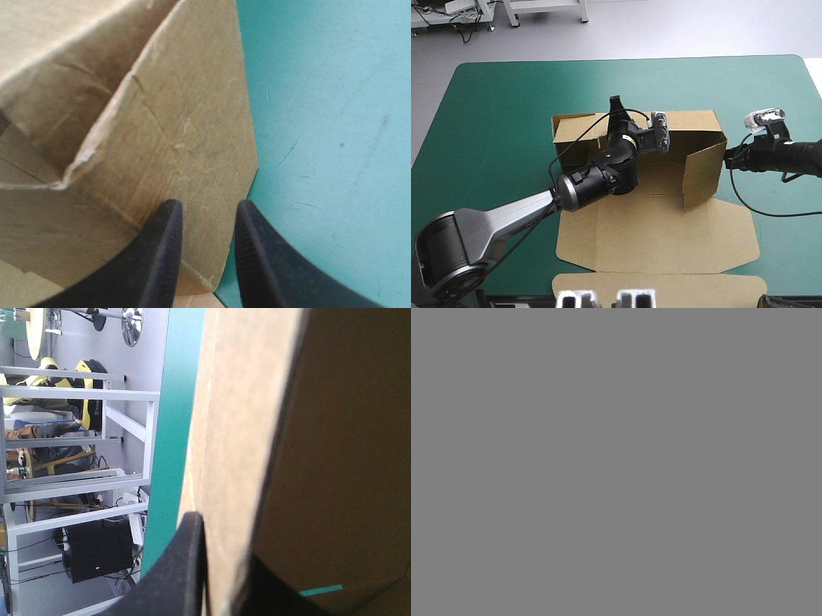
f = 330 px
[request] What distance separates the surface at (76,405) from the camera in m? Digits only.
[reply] 4.70
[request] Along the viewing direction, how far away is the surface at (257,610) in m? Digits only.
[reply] 0.06
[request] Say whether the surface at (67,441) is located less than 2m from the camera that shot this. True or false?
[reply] false
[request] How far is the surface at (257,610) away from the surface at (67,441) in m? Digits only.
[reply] 4.64
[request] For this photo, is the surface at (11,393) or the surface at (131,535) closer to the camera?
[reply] surface at (11,393)
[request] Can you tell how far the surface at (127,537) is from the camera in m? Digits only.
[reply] 3.14
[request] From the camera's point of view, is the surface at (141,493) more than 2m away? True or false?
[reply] true
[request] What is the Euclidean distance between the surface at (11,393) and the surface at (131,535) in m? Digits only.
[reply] 1.68
